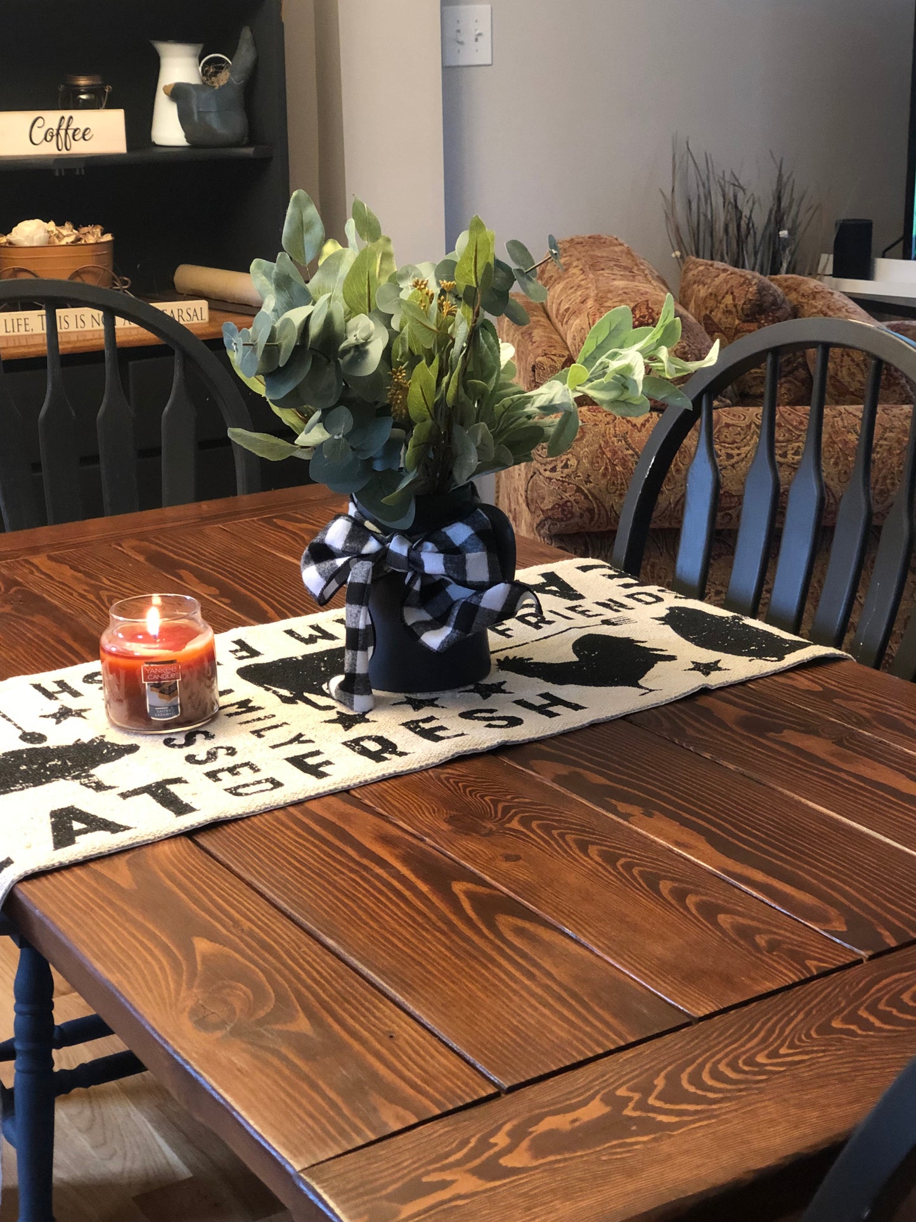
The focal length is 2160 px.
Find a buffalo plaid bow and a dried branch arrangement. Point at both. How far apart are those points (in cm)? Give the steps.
Buffalo plaid bow: pixel (429, 585), depth: about 178.6 cm
Dried branch arrangement: pixel (736, 215), depth: about 438.5 cm
Offset in the image plane: about 97.7 cm
Depth offset = 438.5 - 178.6 = 259.9 cm
Straight-line distance = sqrt(offset in the image plane^2 + depth offset^2) = sqrt(97.7^2 + 259.9^2) = 277.7 cm
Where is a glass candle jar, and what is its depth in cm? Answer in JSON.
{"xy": [159, 664], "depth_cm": 172.1}
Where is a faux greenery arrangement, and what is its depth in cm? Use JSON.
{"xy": [421, 363], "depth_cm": 172.1}
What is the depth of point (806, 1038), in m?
1.47
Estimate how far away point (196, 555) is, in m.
2.11
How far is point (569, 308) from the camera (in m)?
3.37
